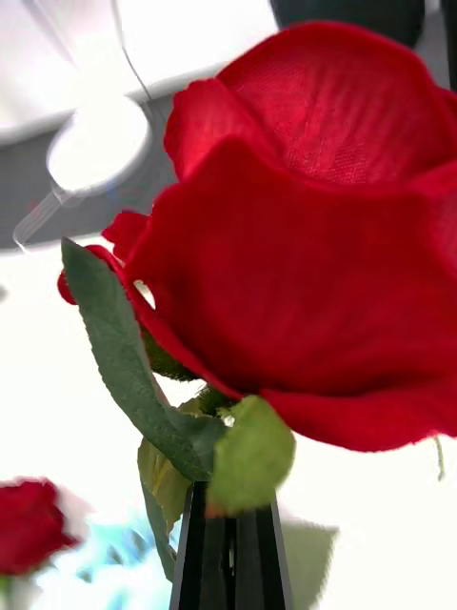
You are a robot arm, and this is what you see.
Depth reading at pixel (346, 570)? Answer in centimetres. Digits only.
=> 23
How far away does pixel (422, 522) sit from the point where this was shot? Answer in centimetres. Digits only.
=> 23
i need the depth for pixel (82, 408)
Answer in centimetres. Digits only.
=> 36
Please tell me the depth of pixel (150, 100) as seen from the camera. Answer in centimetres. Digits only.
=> 189
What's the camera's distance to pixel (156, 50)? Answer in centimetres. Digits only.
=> 166
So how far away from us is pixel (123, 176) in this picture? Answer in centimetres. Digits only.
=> 172
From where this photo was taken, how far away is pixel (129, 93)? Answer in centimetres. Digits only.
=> 186
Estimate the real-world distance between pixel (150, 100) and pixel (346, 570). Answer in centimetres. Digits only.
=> 211
